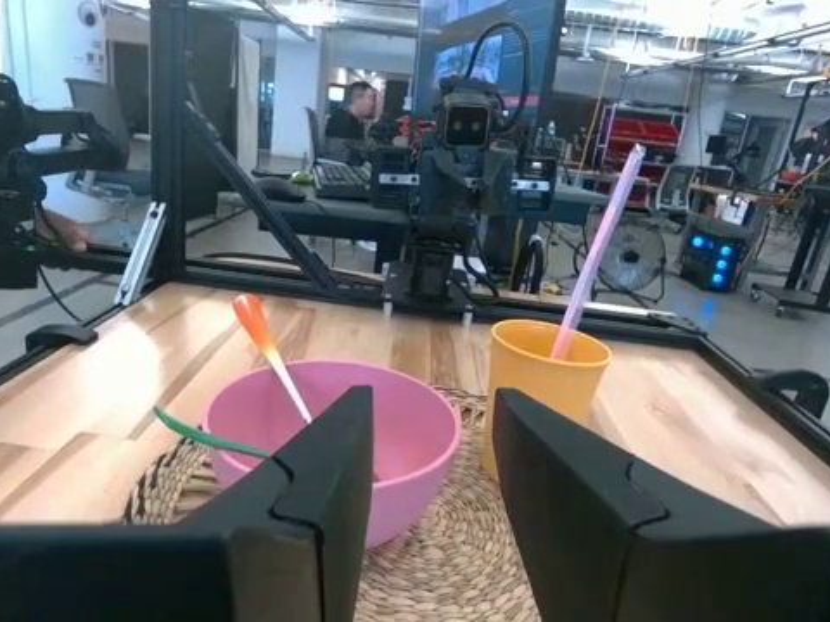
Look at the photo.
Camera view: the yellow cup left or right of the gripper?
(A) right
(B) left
A
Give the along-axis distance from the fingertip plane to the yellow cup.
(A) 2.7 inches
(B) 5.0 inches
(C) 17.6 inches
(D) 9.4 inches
D
